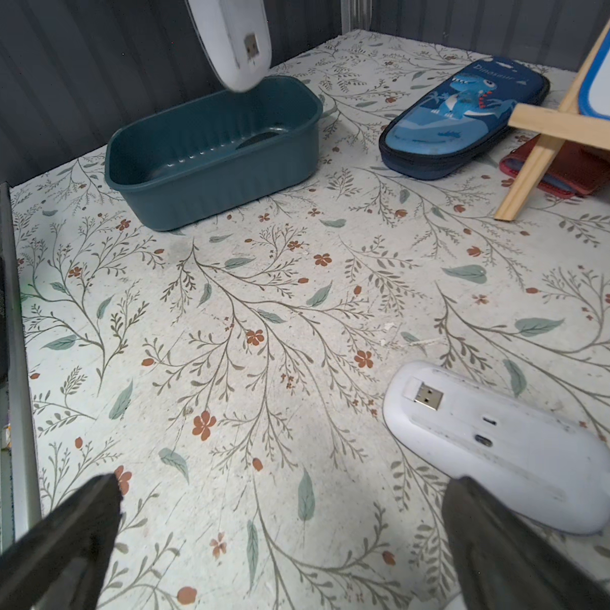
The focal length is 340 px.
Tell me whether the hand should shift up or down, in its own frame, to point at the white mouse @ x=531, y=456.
down

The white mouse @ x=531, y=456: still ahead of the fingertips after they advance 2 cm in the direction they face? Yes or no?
yes

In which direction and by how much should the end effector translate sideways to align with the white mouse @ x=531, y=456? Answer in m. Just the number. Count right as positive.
+0.12

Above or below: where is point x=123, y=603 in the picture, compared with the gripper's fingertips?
below

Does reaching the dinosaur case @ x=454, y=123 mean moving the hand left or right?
right

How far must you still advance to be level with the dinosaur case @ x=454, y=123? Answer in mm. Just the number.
331

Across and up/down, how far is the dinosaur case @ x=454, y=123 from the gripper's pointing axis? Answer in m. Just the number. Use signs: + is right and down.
(+0.17, -0.08)

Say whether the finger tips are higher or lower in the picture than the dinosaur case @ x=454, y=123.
lower

